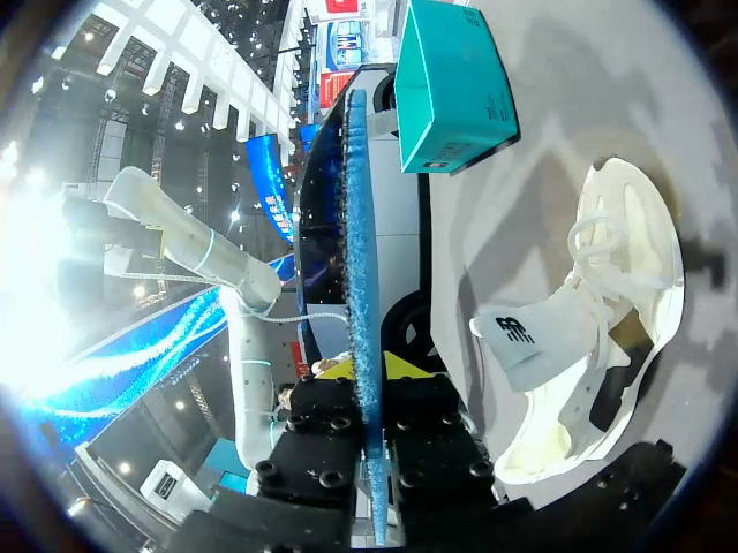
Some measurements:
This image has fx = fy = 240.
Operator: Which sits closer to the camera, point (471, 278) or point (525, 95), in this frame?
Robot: Point (525, 95).
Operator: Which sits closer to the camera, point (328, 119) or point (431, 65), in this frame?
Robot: Point (431, 65).
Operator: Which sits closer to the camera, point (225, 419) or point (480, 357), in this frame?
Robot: Point (480, 357).
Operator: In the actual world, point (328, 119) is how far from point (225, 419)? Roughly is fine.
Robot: 738 centimetres.
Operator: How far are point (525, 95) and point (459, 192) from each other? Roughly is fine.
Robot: 35 centimetres.
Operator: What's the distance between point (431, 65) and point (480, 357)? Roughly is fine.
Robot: 57 centimetres.
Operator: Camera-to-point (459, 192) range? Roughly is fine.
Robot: 59 centimetres.
